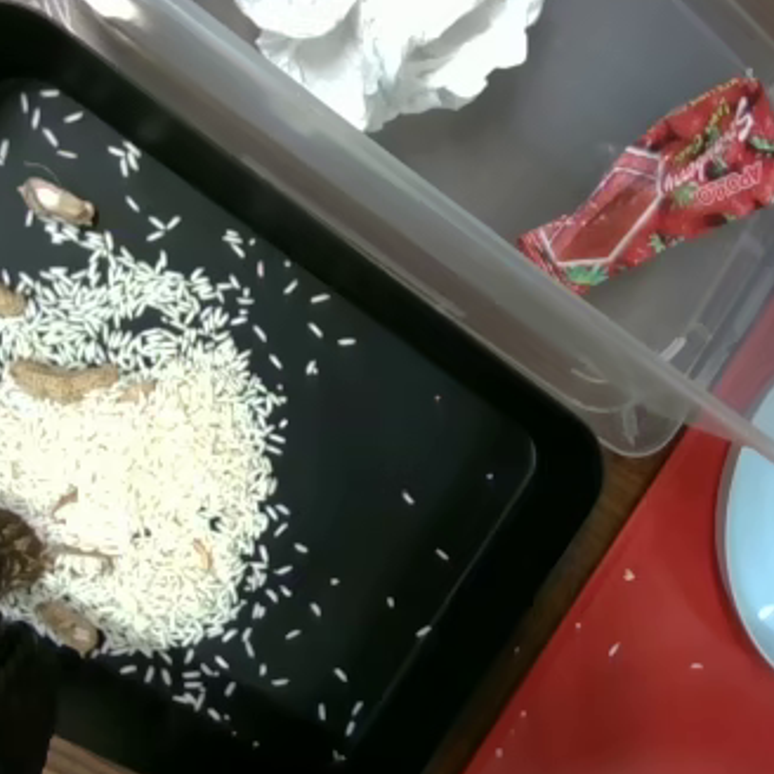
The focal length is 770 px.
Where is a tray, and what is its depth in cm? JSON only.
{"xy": [643, 730], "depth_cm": 35.3}
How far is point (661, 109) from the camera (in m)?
0.330
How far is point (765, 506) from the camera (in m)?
0.357
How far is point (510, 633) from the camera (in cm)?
29.0
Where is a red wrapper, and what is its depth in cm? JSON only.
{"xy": [706, 168], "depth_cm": 31.9}
